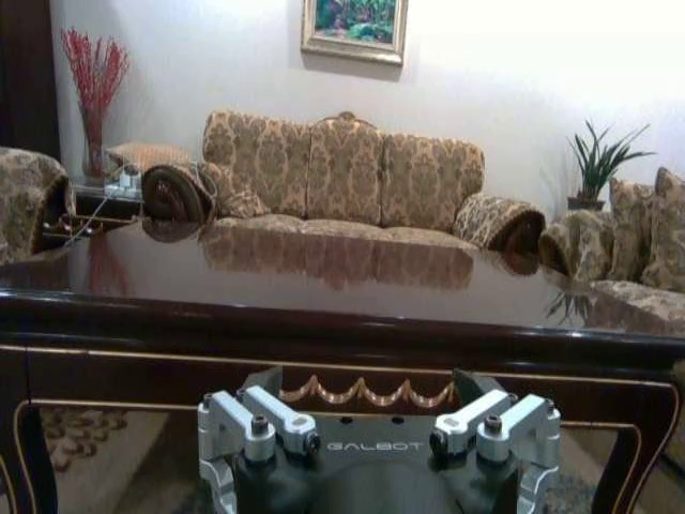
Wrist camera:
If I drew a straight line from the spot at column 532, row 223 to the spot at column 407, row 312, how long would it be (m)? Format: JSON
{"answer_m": 1.51}
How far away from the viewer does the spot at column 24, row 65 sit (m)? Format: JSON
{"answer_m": 2.32}
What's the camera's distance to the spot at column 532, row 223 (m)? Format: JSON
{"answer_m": 2.00}
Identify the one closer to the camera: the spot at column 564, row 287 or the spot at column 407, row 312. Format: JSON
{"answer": "spot at column 407, row 312"}
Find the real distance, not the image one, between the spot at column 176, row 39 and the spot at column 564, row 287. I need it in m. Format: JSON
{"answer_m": 2.78}
